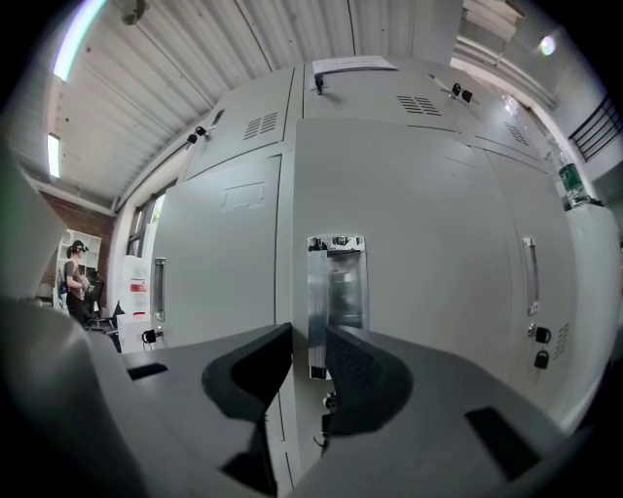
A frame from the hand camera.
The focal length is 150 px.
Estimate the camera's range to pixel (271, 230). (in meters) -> 0.166
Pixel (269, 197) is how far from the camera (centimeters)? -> 17.5
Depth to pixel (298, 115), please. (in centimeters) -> 20.1
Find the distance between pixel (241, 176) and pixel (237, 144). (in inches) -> 4.0
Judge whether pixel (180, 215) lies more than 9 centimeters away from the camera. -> yes
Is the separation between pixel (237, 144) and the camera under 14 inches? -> yes
